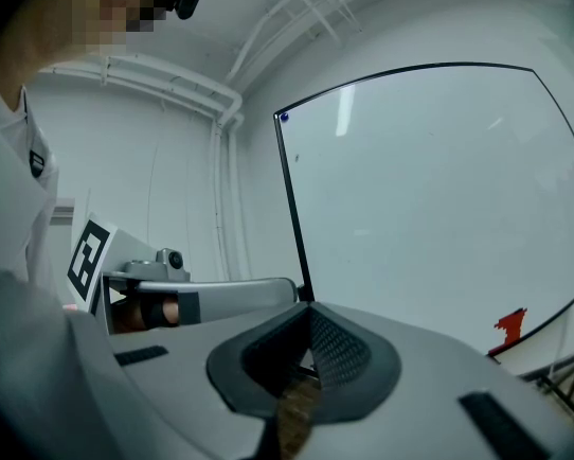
Which one is deeper in the image, point x=409, y=117 or point x=454, y=212? Format: JSON
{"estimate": "point x=409, y=117"}
Need depth of point x=410, y=298 from the camera. Report lengths in cm. Format: JSON
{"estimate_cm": 29.1}
What's the distance to point x=200, y=205 from the camera position (cm)? Format: JSON
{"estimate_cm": 130.2}
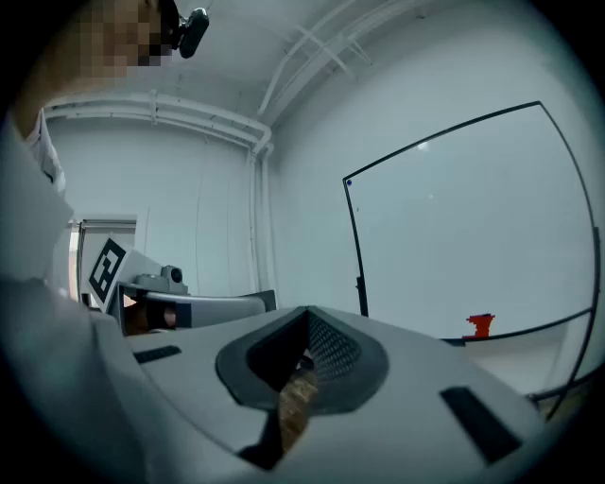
Which one is deeper in the image, point x=380, y=258 or point x=247, y=156? Format: JSON
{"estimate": "point x=247, y=156"}
Need depth of point x=231, y=235 from the camera. Report lengths in cm. Format: JSON
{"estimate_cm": 134.8}
What's the distance to point x=432, y=217 from the camera position (cm)? Format: JSON
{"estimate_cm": 44.9}
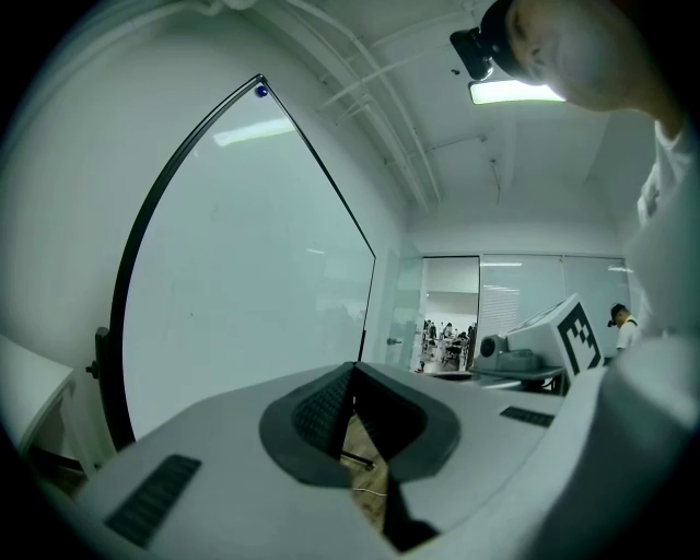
Which one is deeper in the image, point x=463, y=235 or point x=230, y=267? Format: JSON
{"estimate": "point x=463, y=235"}
Need depth of point x=363, y=194 from the camera. Report lengths in cm. Format: JSON
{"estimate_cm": 161.9}
What's the distance to point x=494, y=238 from the camera position (cm)? Format: JSON
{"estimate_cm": 179.3}
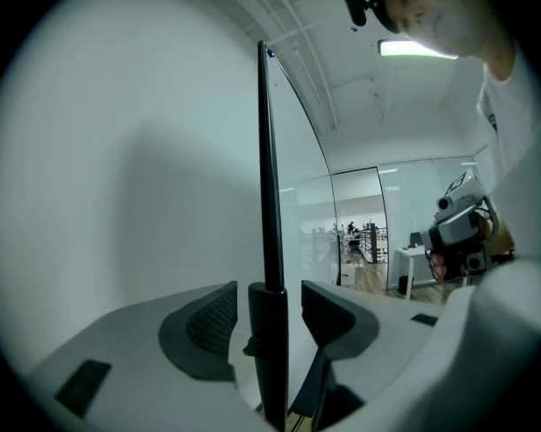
Which one is deeper in the image, point x=380, y=178 or point x=348, y=155? Format: JSON
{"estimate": "point x=348, y=155"}
Need depth of point x=338, y=147 from the camera. Report lengths in cm. Format: JSON
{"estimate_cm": 225.7}
What's the distance to point x=348, y=153 from the camera position (cm)? Format: JSON
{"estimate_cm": 217.6}
